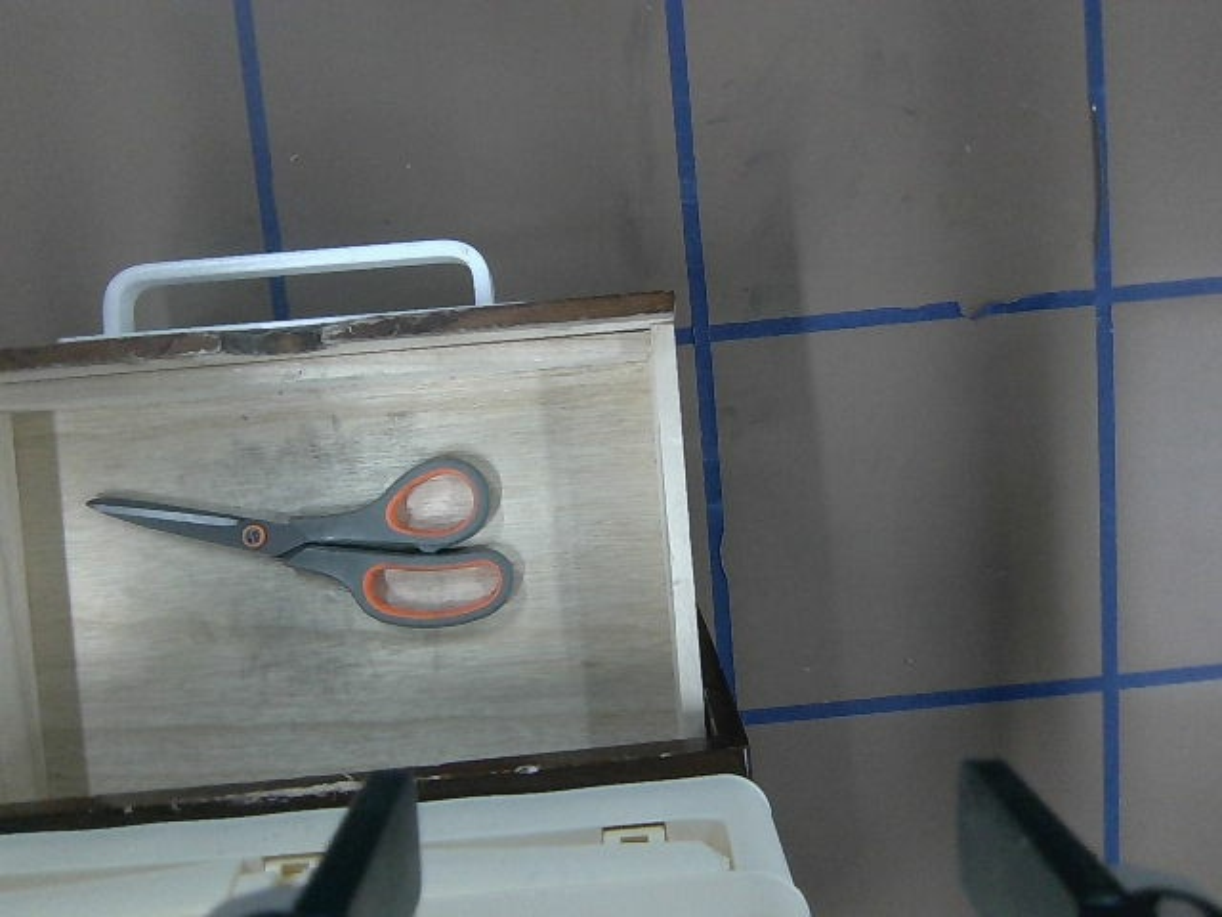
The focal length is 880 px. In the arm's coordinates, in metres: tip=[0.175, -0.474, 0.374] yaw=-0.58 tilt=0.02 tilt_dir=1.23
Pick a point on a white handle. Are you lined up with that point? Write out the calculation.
White handle: pixel (125, 287)
Going straight down, the gripper lands at: (645, 542)
Gap right in the image ≈ -0.226 m
Gap up in the image ≈ 0.119 m
Image right, in the arm's axes = (cos(yaw), sin(yaw)) = (cos(-0.58), sin(-0.58)) = (0.836, -0.548)
Image up, in the arm's axes = (-sin(yaw), cos(yaw)) = (0.548, 0.836)
Move = gap right × image right + gap up × image up = -0.226 × (0.836, -0.548) + 0.119 × (0.548, 0.836) = (-0.124, 0.223) m
Target = tip + move = (0.175, -0.474) + (-0.124, 0.223) = (0.051, -0.251) m
Length of the move = √((-0.124)² + 0.223²) = 0.255 m
Lined up (within 0.02 m)? 0.255 ≥ 0.02, so no
